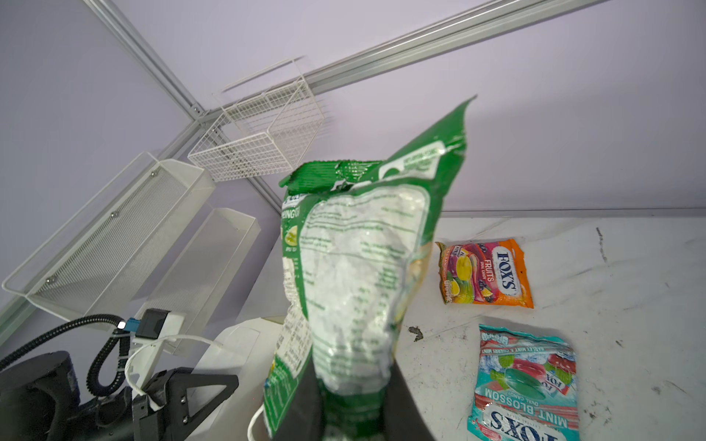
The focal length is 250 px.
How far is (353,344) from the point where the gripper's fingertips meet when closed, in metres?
0.035

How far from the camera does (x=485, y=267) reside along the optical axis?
49.8 centimetres

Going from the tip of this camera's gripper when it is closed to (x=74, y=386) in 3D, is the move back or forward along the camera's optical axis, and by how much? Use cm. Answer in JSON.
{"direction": "forward", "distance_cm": 16.6}

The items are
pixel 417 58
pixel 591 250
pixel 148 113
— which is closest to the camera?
pixel 417 58

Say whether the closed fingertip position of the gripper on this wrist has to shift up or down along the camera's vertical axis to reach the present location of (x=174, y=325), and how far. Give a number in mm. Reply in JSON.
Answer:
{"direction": "down", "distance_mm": 78}

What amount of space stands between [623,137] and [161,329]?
2.325 ft

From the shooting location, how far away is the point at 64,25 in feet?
1.584

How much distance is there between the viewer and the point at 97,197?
1.691ft

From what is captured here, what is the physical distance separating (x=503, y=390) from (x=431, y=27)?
51.6 centimetres

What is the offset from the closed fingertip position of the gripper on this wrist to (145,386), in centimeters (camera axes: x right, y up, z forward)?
(-23.1, -13.5, 18.7)

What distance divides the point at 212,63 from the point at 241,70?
0.076 meters

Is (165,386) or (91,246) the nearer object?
(165,386)

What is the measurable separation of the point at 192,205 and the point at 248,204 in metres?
0.291

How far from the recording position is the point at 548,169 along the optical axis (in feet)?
1.552

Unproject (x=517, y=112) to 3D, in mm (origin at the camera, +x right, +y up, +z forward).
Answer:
(284, 159, 415)

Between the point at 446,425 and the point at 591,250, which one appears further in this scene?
the point at 591,250

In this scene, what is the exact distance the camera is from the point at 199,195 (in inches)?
21.83

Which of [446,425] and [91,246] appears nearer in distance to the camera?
[446,425]

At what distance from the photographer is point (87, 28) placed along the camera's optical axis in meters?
0.509

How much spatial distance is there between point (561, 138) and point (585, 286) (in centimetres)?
24.4

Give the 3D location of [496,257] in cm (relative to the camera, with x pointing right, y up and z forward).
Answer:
(29.8, -8.4, 50.1)

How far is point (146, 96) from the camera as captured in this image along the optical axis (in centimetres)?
59.2

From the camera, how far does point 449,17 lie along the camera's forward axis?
34.5 cm

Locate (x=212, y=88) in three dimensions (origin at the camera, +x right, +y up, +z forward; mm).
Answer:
(-334, 285, 604)

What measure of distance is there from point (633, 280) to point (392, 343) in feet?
1.880

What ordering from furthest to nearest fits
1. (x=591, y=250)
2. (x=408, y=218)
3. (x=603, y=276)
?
(x=591, y=250), (x=603, y=276), (x=408, y=218)

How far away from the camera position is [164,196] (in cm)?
59.8
